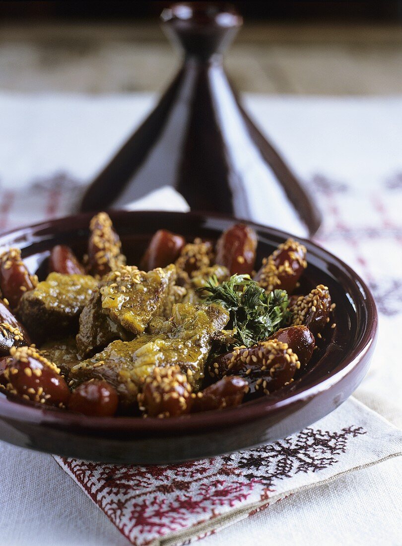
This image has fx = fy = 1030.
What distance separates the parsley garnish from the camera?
52.7 cm.

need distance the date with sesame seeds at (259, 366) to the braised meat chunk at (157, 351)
It's about 4.7 cm.

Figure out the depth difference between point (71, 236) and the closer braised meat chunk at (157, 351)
Depth difference is 13.4 cm.

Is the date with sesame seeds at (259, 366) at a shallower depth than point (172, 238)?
Yep.

